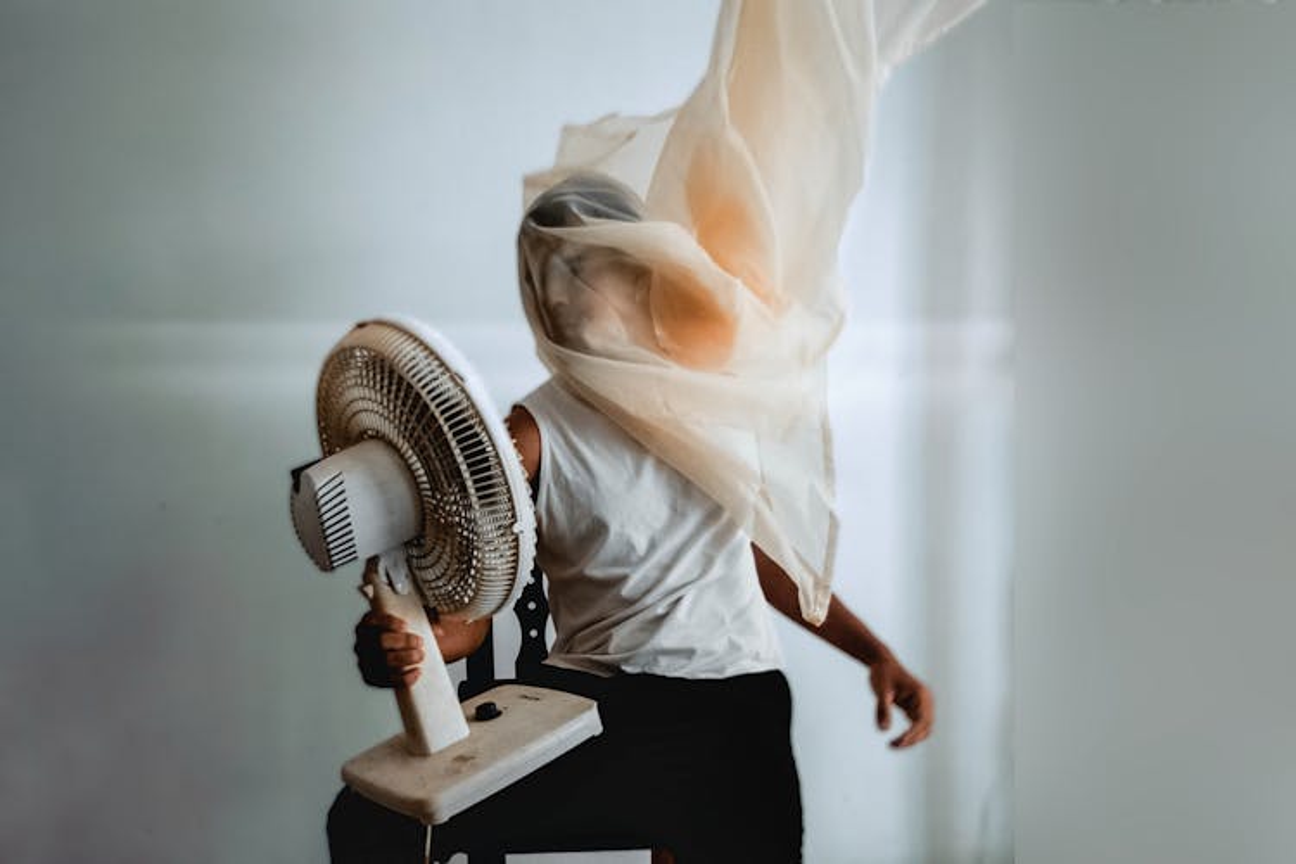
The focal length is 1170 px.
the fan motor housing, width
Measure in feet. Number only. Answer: 0.4
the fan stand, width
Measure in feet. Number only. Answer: 0.7
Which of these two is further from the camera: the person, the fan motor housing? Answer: person
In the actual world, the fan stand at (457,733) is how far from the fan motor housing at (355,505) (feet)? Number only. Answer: 1.0
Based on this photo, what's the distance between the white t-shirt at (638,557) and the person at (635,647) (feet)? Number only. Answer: 0.4
